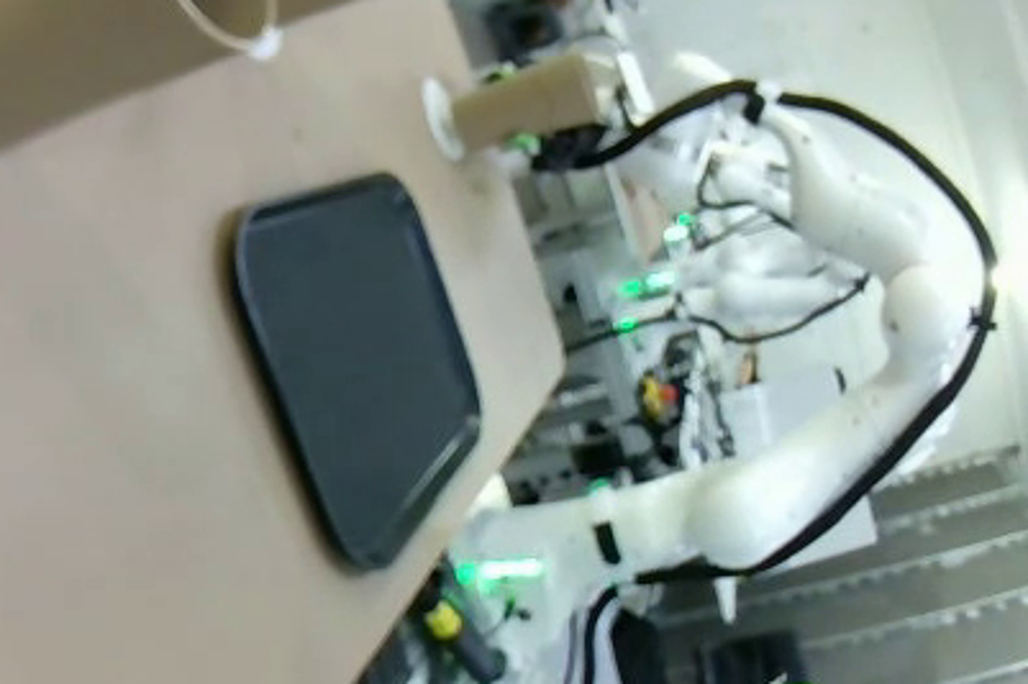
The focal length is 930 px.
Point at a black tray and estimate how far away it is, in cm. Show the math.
Pixel: (344, 306)
Endpoints: (308, 195), (417, 523)
Size in the image = sqrt((417 - 308)**2 + (523 - 195)**2) = 346 px
True size ~ 26.3 cm
Distance from the camera = focal length * true size / size in the image = 930 * 26.3 / 346 = 70.7 cm
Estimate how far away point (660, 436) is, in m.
2.572
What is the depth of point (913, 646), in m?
4.215
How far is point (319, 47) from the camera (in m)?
0.771
